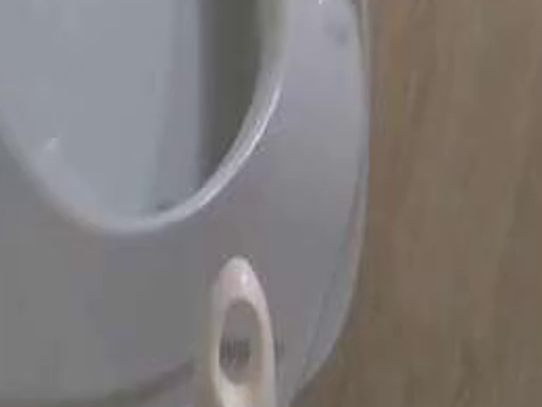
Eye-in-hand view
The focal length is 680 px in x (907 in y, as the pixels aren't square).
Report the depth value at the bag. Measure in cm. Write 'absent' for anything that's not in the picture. absent
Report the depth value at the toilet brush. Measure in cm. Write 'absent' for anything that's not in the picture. 20.3 cm
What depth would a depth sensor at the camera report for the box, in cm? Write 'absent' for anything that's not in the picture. absent
